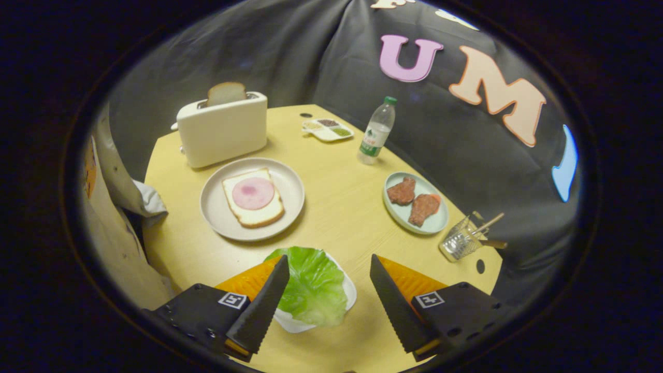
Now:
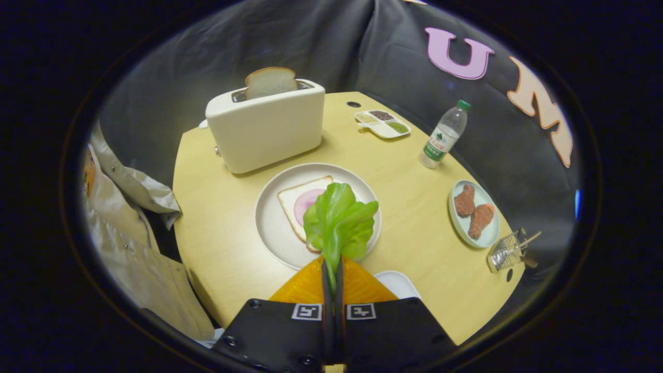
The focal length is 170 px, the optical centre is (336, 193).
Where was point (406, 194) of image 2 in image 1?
[338, 185]
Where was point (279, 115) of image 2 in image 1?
[229, 119]
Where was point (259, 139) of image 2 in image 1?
[214, 138]
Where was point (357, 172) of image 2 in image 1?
[293, 166]
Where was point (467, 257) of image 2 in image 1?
[412, 244]
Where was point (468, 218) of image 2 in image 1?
[408, 207]
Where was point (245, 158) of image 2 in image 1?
[203, 154]
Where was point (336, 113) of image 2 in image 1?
[287, 122]
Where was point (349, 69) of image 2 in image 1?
[310, 83]
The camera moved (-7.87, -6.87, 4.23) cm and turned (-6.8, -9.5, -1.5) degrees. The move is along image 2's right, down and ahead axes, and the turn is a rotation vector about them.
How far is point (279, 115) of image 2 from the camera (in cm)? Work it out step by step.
Match in image 1: (229, 119)
Lens distortion: too large to triangulate
Depth by eye ~ 23.6 cm
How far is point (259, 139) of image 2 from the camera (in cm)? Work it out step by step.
Match in image 1: (214, 138)
Lens distortion: too large to triangulate
Depth by eye ~ 25.5 cm
